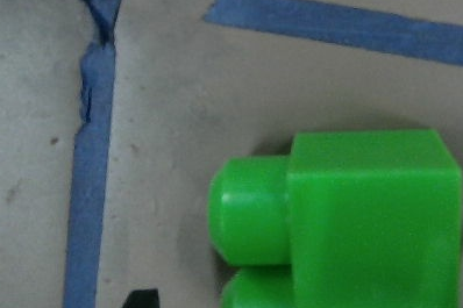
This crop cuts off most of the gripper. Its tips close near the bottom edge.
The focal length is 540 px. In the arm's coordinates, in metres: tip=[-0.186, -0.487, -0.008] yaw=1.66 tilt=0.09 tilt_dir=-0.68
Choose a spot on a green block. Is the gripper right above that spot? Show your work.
Green block: pixel (342, 227)
Where the gripper would land: (321, 300)
Gap right in the image ≈ 0.004 m
Gap up in the image ≈ 0.038 m
Image right, in the arm's axes = (cos(yaw), sin(yaw)) = (cos(1.66), sin(1.66)) = (-0.089, 0.996)
Image up, in the arm's axes = (-sin(yaw), cos(yaw)) = (-0.996, -0.089)
Move = gap right · image right + gap up · image up = 0.004 · (-0.089, 0.996) + 0.038 · (-0.996, -0.089) = (-0.038, 0.001) m
Goal = tip + move = (-0.186, -0.487) + (-0.038, 0.001) = (-0.224, -0.486) m
Length of the move = √((-0.038)² + 0.001²) = 0.038 m
Lined up (within 0.02 m)? 0.038 ≥ 0.02, so no
